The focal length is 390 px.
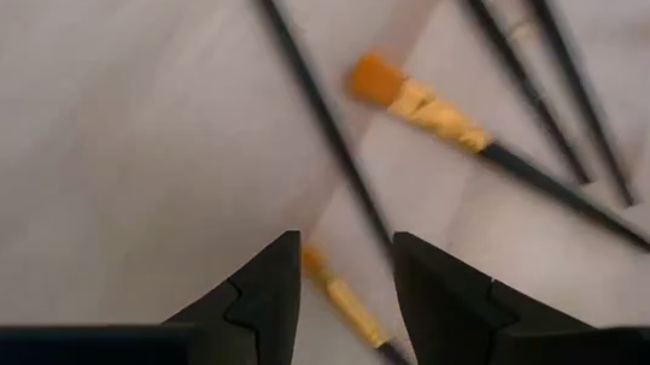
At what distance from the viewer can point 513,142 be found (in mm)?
163

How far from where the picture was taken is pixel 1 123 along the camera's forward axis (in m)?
0.089

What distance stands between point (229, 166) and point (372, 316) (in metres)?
0.069

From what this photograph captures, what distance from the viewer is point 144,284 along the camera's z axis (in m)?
0.102

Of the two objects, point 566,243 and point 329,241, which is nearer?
point 329,241

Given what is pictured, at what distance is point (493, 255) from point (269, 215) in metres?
0.095

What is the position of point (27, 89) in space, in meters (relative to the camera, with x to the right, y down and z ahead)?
(-0.072, -0.022, 0.091)

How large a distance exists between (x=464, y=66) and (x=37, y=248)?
150mm

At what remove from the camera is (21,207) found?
9.0cm

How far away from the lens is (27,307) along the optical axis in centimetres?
9.1

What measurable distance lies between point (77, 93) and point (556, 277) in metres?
0.193

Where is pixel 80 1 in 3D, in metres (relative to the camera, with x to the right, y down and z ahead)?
(-0.062, -0.046, 0.096)

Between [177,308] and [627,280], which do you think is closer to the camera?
[177,308]

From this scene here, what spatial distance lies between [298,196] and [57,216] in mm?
64

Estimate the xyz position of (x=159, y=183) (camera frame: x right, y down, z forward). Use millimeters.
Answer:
(-45, 0, 104)

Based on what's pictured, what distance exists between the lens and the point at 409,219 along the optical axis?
140 mm

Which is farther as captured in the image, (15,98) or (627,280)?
(627,280)

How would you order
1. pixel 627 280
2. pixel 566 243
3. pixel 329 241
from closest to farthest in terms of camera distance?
pixel 329 241, pixel 566 243, pixel 627 280

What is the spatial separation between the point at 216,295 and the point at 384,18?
0.110 m

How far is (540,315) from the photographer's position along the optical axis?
0.061 m

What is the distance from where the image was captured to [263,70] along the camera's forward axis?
0.117 meters

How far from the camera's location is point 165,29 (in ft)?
0.345

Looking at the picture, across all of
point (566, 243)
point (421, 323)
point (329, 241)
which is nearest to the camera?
point (421, 323)
